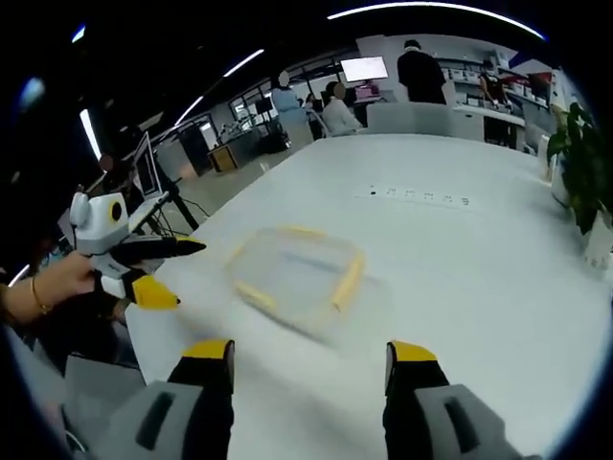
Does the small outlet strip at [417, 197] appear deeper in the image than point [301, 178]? no
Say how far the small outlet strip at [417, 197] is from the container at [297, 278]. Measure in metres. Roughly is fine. 0.3 m
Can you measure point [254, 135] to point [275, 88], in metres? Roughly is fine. 2.5 m
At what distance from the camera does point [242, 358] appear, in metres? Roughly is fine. 0.2 m
